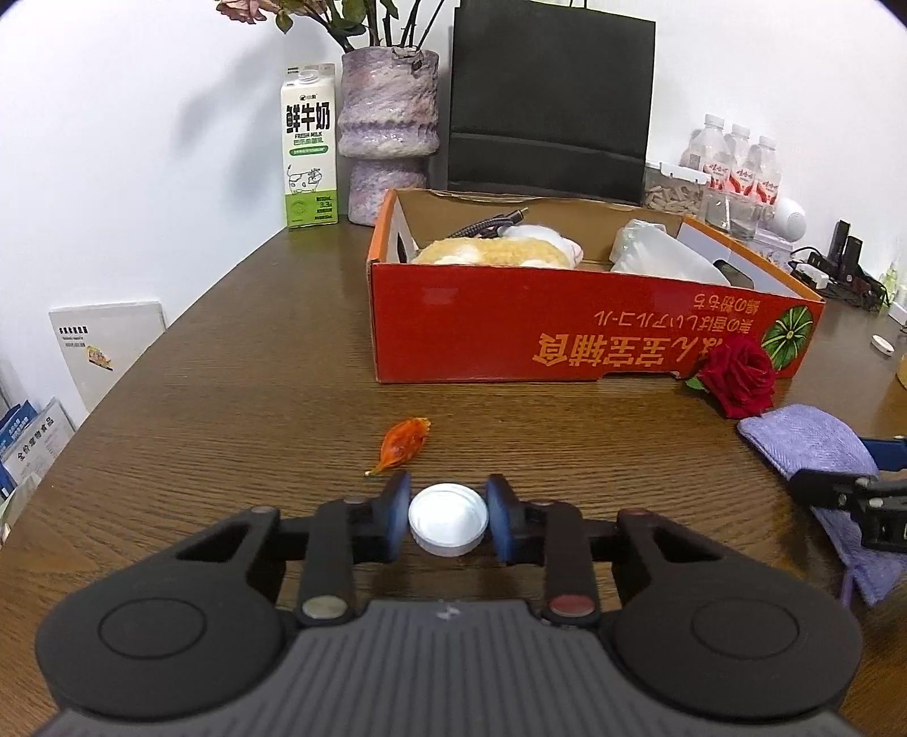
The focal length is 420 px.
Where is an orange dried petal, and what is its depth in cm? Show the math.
Location: (404, 440)
Edge pixels: (382, 439), (415, 456)
Size in pixels = √((415 − 382)² + (456 − 439)²) = 37 px
Physical size ≈ 1.7 cm
Distance = focal length × physical size ÷ size in pixels = 420 × 1.7 ÷ 37 = 19.3 cm
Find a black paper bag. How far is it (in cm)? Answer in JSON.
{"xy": [550, 102], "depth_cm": 43.4}
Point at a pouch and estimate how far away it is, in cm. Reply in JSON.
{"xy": [811, 443], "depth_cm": 18.0}
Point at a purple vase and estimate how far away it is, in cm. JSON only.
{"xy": [389, 131], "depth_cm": 44.6}
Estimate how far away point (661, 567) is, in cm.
6.7
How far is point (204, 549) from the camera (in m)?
0.08
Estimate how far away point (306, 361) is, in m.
0.26
